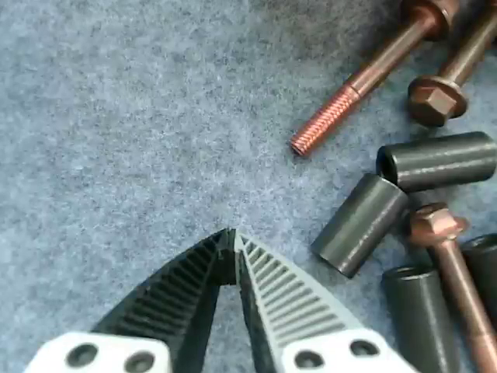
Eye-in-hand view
Prompt: Along its longest axis, how long is the black sleeve near [361, 225]?
Options: 0.015 meters | 0.032 meters | 0.007 meters
Response: 0.032 meters

Prompt: How long would a straight line from the bolt near [365, 76] to the black sleeve near [361, 225] be?
Options: 0.048 meters | 0.025 meters
Response: 0.048 meters

